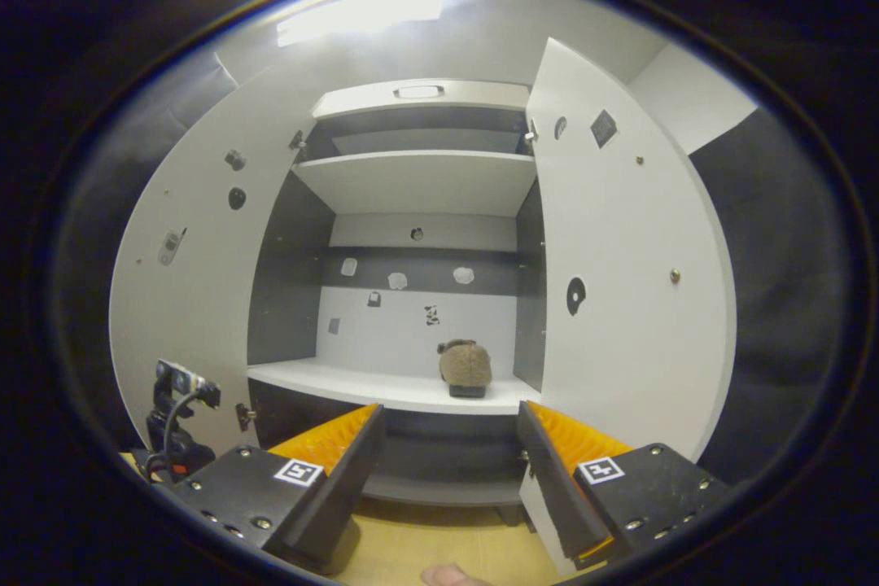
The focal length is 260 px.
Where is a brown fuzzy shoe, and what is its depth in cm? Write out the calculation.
Location: (462, 356)
Opposite edges: (440, 371), (490, 365)
Size in pixels = sqrt((490 - 440)^2 + (371 - 365)^2) = 50 px
Physical size: about 6.8 cm
Depth = focal length * physical size / size in pixels = 260 * 6.8 / 50 = 35.4 cm
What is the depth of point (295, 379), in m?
0.337
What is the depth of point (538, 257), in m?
0.438
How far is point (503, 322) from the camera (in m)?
0.595
